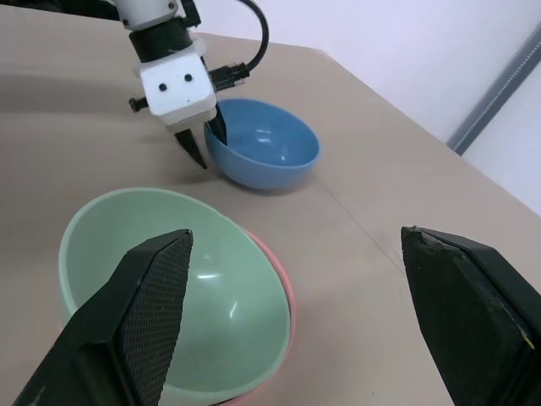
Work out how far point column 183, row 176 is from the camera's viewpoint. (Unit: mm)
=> roughly 349 millimetres
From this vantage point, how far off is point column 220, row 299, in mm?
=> roughly 245 millimetres
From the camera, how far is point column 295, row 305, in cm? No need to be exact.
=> roughly 28 centimetres
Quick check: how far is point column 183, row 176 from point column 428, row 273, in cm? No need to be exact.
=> roughly 30 centimetres
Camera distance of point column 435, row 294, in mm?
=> roughly 79 millimetres
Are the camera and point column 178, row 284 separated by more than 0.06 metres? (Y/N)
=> Y
